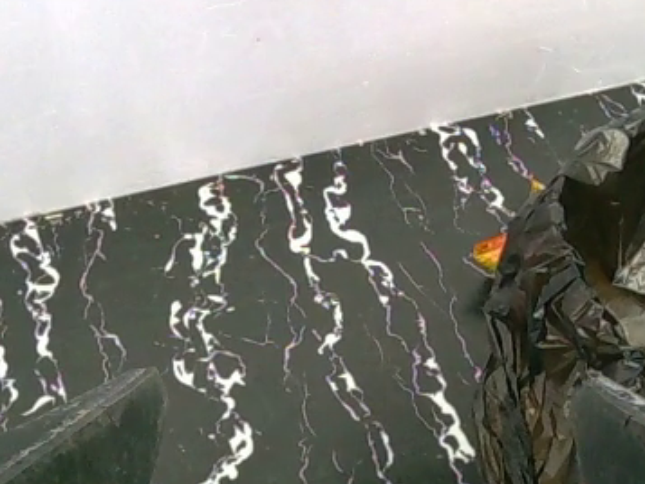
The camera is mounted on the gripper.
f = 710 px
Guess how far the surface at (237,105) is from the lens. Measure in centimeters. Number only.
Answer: 61.4
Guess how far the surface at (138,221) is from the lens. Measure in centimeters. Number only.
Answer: 63.8
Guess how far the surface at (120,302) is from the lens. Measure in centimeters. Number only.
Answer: 58.6
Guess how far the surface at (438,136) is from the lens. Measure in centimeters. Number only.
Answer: 68.8
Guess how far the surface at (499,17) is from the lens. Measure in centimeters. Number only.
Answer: 61.6
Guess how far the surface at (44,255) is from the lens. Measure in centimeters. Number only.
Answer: 61.9
